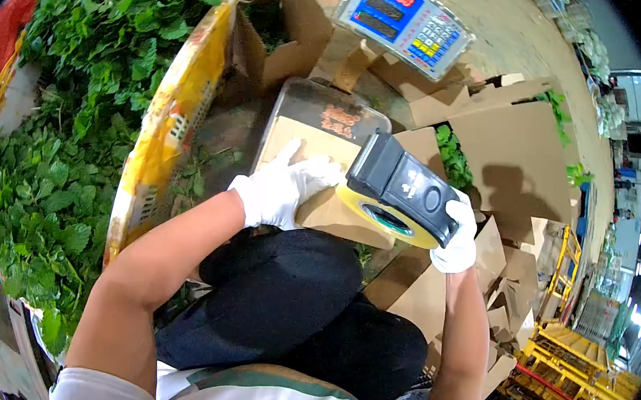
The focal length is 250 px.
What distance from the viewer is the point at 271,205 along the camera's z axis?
307 mm

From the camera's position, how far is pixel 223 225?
0.268 metres

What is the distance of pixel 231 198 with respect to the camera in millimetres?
287

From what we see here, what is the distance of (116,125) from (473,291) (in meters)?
0.610

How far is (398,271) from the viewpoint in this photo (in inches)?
26.24

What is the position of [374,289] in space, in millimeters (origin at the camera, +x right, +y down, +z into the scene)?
(162, 260, 676)

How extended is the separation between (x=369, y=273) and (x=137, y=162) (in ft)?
2.177

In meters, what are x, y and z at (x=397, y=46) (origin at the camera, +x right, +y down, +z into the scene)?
(0.143, -0.281, 0.369)

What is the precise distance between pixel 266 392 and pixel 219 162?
20.61 inches

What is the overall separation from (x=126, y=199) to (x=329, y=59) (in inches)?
24.96

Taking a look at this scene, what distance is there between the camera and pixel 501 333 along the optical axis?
658mm

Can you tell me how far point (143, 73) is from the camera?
0.239 meters

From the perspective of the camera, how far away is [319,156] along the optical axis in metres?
0.375

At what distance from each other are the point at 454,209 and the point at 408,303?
456 millimetres

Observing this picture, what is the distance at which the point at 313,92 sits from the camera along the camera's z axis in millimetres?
545

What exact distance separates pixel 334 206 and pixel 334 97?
0.311 metres

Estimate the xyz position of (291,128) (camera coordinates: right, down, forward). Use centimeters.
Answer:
(-4.2, -10.9, 35.9)

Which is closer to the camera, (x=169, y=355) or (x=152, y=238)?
(x=152, y=238)

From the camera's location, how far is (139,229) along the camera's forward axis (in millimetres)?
323
